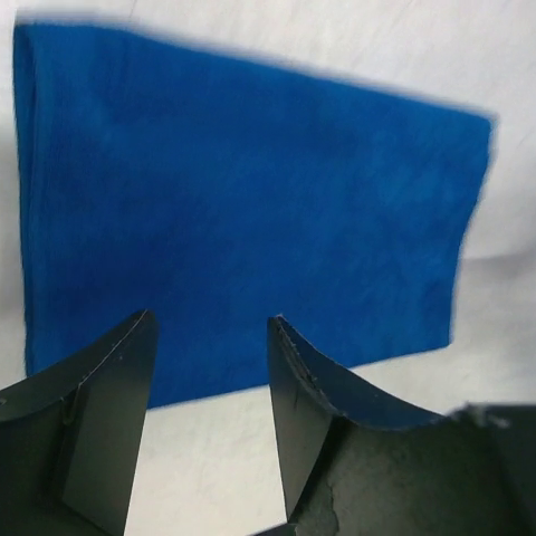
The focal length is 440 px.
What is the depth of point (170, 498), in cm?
25.9
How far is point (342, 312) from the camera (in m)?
0.272
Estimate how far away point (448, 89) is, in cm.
26.7
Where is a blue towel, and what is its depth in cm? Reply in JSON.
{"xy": [218, 192], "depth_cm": 20.9}
